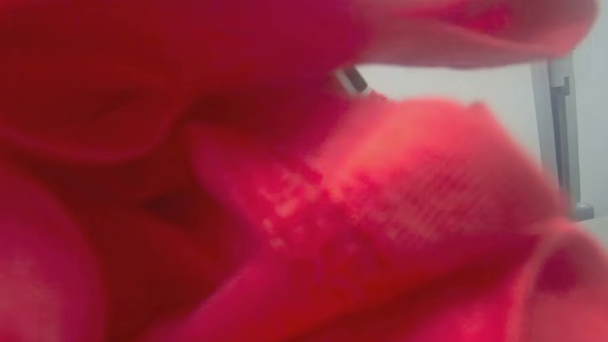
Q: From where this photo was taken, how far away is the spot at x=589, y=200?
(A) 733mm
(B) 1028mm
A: A
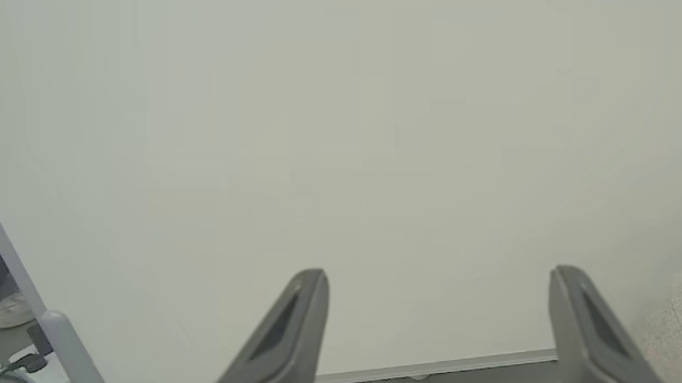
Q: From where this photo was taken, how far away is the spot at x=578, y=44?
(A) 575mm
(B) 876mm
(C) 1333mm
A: A
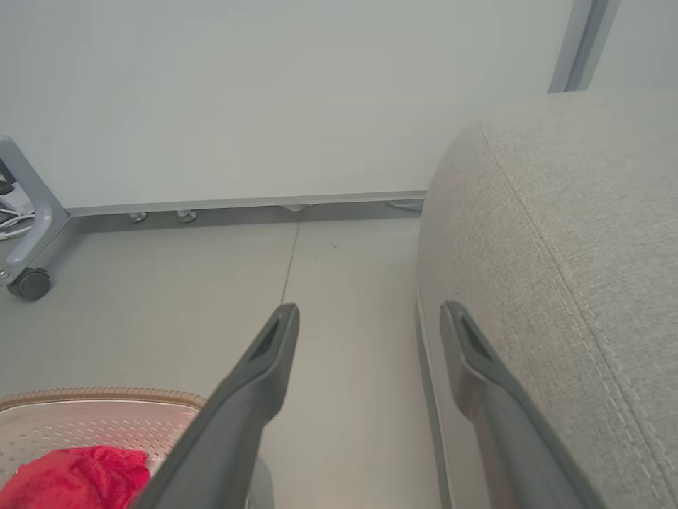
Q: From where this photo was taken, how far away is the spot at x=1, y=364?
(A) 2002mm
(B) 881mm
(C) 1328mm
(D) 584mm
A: D
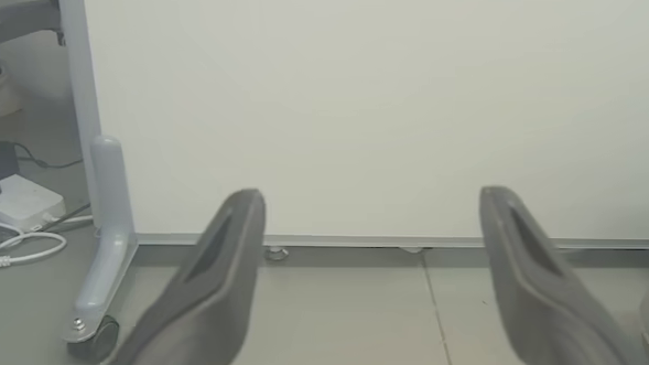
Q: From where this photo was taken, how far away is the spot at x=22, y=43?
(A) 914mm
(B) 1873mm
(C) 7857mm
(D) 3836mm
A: B
